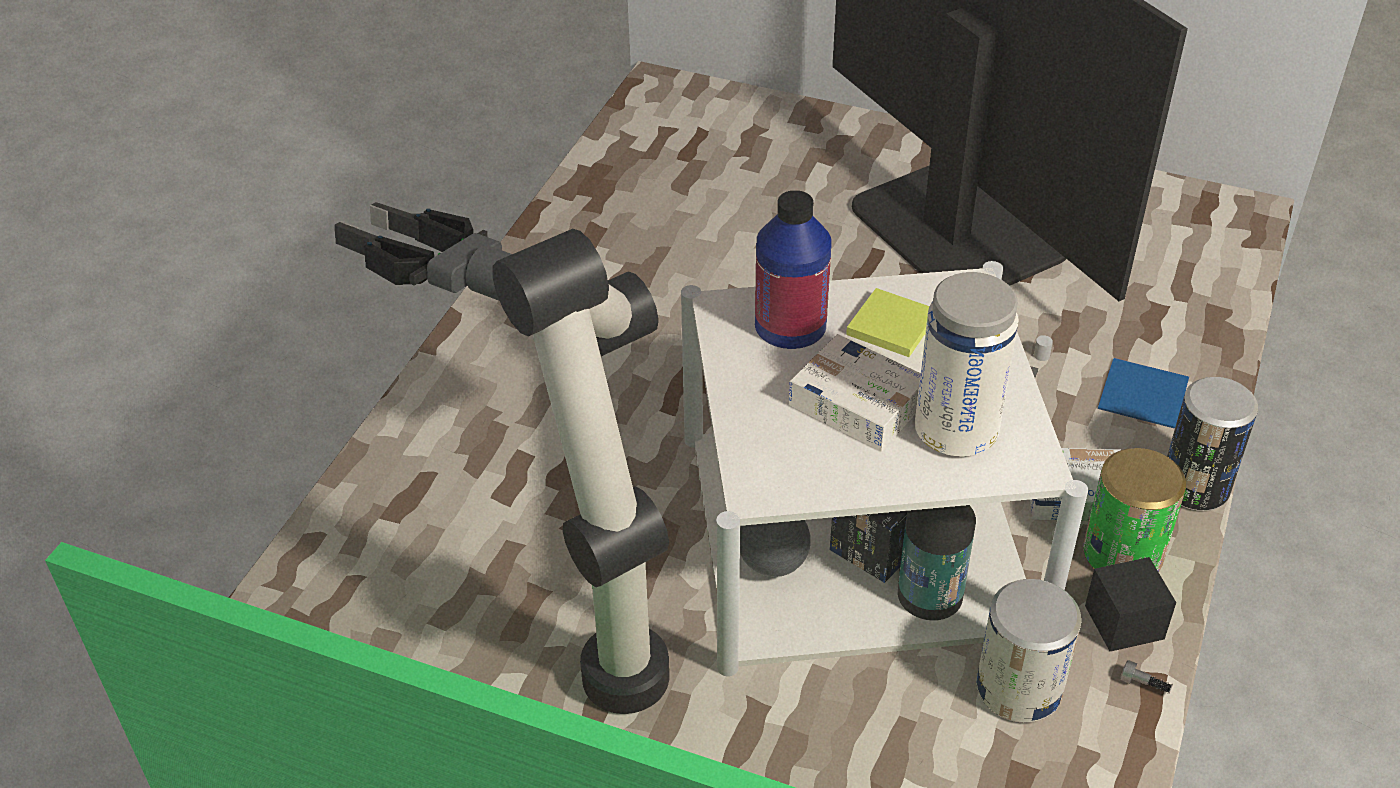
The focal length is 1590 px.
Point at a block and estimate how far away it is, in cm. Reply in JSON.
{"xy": [1130, 604], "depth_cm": 138.0}
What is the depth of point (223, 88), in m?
3.31
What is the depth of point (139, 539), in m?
2.43
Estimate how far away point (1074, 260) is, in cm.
166.0
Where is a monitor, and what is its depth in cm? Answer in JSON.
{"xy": [1016, 128], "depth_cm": 166.1}
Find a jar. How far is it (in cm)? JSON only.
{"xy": [966, 363], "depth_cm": 123.0}
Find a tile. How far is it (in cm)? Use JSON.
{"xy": [890, 322], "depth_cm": 141.5}
